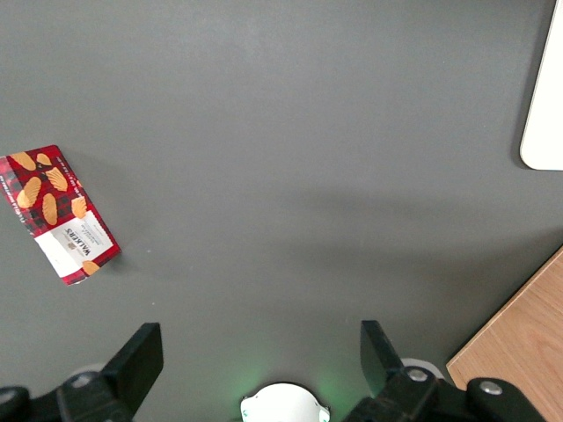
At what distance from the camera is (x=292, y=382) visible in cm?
70.4

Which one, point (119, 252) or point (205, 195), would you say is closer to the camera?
point (205, 195)

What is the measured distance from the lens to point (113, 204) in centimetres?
59.8

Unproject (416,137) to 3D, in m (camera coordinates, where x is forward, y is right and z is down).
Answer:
(0.529, 0.206, -0.121)

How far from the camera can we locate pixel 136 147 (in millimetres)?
562

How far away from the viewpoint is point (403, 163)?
54.3 cm

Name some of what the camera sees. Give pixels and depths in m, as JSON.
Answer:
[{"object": "tray", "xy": [545, 105], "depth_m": 0.497}, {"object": "red cookie box", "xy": [60, 214], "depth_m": 0.538}]

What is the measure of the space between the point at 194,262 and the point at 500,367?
54.6 centimetres

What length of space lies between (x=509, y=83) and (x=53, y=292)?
0.874m

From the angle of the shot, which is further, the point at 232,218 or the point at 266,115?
the point at 232,218

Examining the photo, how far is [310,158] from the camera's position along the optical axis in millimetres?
550

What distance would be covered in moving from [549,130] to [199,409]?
837mm

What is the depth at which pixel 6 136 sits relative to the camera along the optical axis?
0.570 meters

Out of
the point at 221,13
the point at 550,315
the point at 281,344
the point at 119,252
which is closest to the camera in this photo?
the point at 221,13

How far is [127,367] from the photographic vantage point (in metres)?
0.116

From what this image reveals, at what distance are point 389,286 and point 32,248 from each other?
2.194 feet

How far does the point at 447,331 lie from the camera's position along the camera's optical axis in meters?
0.640

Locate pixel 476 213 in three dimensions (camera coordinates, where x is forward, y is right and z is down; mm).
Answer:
(562, 319, -4)
